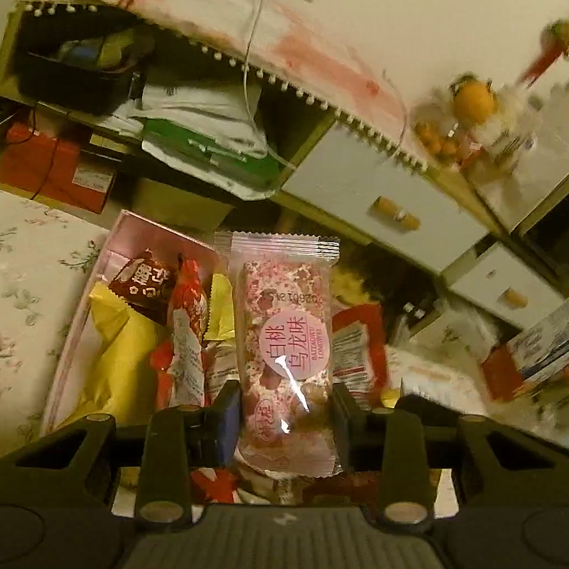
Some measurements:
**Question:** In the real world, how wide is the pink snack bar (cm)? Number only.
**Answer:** 3.3

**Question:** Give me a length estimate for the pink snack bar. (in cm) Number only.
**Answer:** 9.5

